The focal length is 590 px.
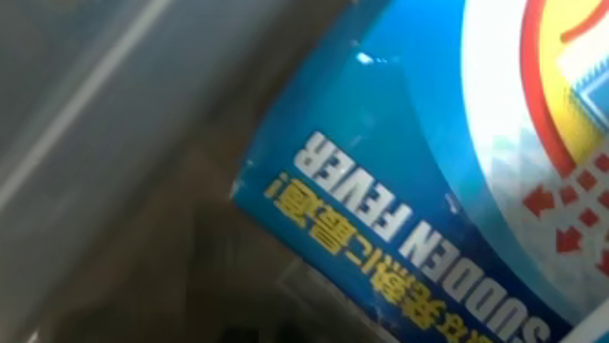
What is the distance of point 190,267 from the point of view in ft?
0.405

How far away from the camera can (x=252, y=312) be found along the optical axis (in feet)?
0.395

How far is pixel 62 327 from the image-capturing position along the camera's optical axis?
0.126 meters

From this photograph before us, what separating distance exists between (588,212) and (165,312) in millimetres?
83

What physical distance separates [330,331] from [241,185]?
48 millimetres

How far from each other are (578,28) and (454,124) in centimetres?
2.1

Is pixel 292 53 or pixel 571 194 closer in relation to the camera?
pixel 571 194

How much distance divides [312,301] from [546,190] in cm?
5.2

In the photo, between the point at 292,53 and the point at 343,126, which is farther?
the point at 292,53

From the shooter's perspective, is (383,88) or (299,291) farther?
(299,291)

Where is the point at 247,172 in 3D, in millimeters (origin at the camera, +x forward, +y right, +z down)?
(85, -9, 0)

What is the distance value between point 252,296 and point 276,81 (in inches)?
1.72

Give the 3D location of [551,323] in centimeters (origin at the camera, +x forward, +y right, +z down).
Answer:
(8.8, 3.4, 2.1)

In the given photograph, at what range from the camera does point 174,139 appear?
0.120 m

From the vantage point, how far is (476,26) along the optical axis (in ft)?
0.277

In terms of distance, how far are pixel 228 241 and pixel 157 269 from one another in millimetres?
17

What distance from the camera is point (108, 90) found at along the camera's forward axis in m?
0.119

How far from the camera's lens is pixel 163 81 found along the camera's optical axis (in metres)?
0.119

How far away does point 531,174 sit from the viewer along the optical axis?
0.284 ft

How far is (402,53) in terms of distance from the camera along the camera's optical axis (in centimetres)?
8.5

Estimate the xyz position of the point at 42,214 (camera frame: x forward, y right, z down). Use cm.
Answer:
(12.3, -5.6, 0.9)
